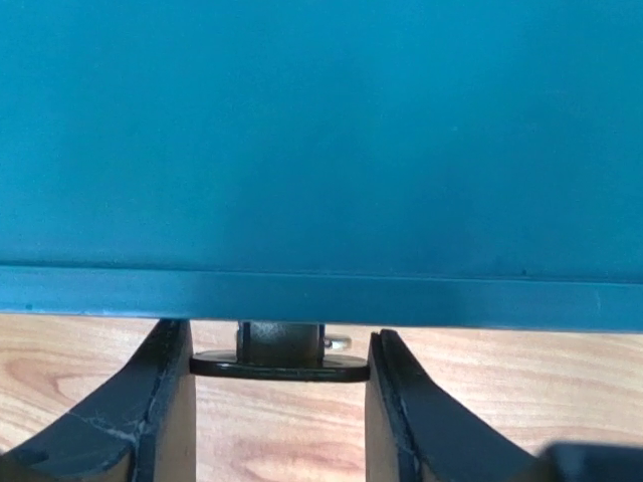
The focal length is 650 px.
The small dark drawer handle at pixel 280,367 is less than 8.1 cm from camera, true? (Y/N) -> N.
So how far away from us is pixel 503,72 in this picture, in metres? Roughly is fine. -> 0.11 m.
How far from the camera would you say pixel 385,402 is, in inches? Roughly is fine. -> 4 in.
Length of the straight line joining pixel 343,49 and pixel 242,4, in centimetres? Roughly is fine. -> 2 cm.
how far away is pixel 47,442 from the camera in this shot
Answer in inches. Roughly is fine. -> 3 in.
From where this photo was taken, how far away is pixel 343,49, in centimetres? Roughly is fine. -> 11 cm.
